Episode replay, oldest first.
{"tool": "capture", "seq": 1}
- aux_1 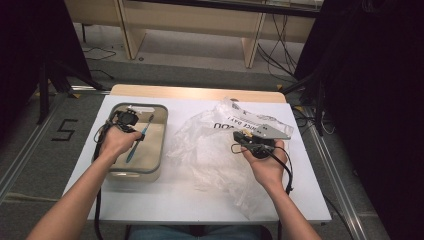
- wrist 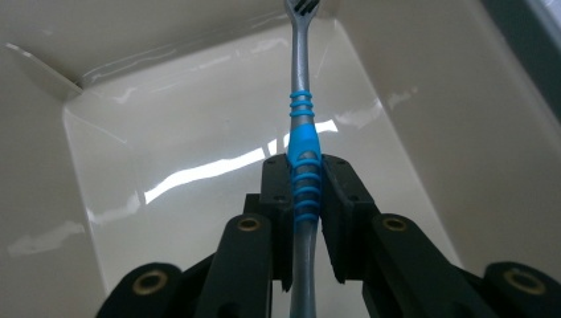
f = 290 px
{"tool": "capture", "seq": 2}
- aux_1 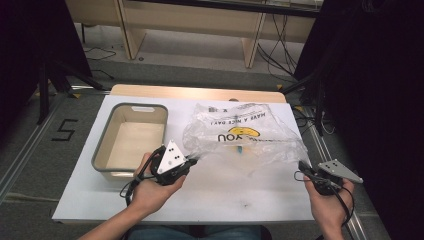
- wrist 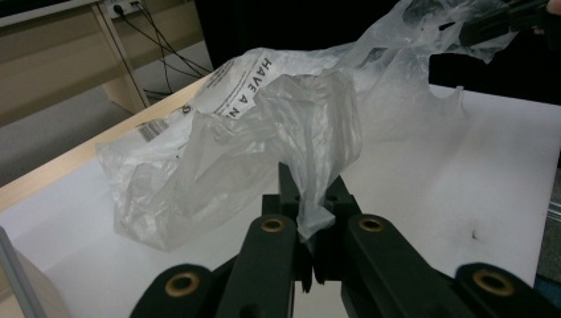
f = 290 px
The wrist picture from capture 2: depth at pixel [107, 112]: 199 centimeters
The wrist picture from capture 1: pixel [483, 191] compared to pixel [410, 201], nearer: pixel [483, 191]
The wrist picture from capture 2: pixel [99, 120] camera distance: 190 centimeters
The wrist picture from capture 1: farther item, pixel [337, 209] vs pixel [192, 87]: pixel [192, 87]
